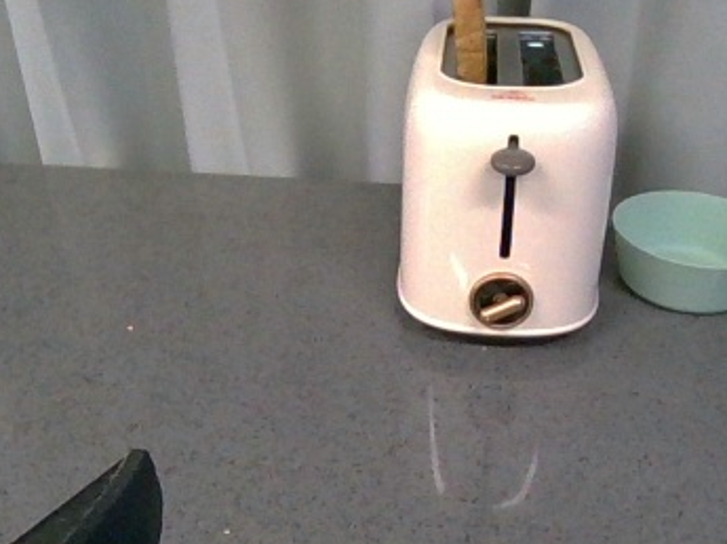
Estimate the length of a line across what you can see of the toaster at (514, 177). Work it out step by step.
True size ~ 12.3 cm
Endpoints: (403, 173), (609, 182)
Apparent size = sqrt((609 - 403)**2 + (182 - 173)**2) = 206 px
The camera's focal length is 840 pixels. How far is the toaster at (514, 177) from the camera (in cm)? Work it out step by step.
Distance from the camera = focal length * true size / apparent size = 840 * 12.3 / 206 = 50.2 cm
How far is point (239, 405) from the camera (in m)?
0.502
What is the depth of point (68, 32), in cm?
72.6
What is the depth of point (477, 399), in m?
0.509
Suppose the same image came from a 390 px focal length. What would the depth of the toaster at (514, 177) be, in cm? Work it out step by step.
Distance from the camera = focal length * true size / apparent size = 390 * 12.3 / 206 = 23.3 cm
